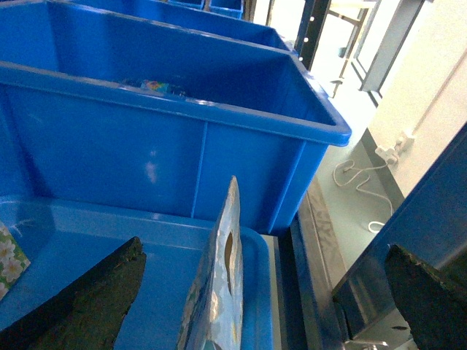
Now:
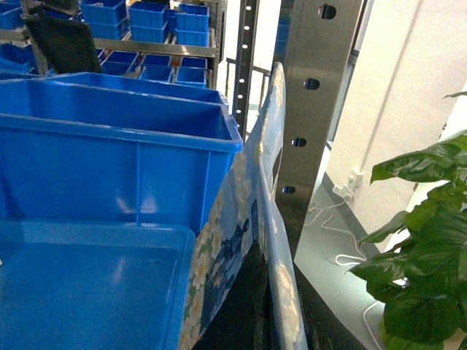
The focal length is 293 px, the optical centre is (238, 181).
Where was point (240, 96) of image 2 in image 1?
[305, 40]
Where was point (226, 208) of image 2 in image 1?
moved
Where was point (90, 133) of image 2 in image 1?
[140, 103]
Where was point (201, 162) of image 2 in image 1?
[285, 152]
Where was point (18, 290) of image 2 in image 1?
hidden
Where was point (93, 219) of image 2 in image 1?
[137, 207]
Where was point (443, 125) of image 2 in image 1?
out of view
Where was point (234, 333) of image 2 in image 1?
on the gripper
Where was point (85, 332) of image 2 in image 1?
out of view
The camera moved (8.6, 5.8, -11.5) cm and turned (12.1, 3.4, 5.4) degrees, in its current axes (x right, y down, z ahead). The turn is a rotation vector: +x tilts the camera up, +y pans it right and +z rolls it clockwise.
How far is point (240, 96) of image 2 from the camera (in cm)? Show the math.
Match in image 1: (305, 40)
Lens distortion: small
Corrected for the turn = (305, 40) rotated by (-12.1, -3.4, -5.4) degrees = (273, 107)
Parallax in x = 273 − 240 = 33 px
Pixels from centre = 273 − 238 = 35 px
Depth = (focal length × move right − pixels from centre × move ahead) ÷ parallax = (293 × 8.6 − 35 × (-11.5)) ÷ 33 = (2519.8 − (-402.5)) ÷ 33 = 2922.3 ÷ 33 = 88.6 cm
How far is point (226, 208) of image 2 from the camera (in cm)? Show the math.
Match in image 1: it moved, so can't triangulate
Estimated depth ≈ 15.9 cm
